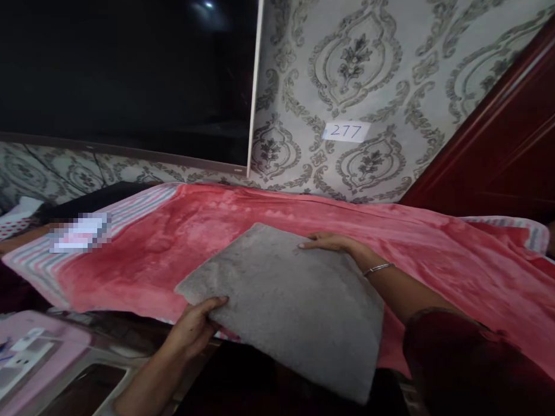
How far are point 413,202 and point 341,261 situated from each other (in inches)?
21.17

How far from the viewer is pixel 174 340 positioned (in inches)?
10.10

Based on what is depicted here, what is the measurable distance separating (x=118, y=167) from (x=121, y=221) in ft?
1.605

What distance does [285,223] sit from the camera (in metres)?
0.605

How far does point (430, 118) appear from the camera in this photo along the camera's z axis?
0.577 metres

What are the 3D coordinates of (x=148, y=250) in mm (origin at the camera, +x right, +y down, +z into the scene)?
(-309, 133, 437)

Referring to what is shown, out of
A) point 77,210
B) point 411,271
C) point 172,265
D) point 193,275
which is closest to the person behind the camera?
point 193,275

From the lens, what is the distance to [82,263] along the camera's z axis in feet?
1.289

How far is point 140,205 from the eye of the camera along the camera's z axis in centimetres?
62.0

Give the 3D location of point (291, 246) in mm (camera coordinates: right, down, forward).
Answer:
(33, 128, 482)

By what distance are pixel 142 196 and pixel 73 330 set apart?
1.726 feet

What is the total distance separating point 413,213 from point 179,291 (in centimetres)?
82.8

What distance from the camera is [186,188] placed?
682 mm

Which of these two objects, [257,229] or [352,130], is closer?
[257,229]

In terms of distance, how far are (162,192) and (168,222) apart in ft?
0.907

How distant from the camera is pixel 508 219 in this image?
2.570 ft

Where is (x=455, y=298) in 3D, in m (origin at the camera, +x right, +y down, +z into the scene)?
(0.389, 0.261, 0.446)

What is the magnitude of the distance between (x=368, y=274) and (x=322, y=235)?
144 millimetres

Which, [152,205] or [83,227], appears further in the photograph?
[152,205]

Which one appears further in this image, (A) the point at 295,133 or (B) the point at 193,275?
(A) the point at 295,133

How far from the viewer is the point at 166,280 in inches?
14.88

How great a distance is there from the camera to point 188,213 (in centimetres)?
57.8

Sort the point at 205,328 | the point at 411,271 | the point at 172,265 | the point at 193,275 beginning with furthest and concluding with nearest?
the point at 411,271
the point at 172,265
the point at 193,275
the point at 205,328
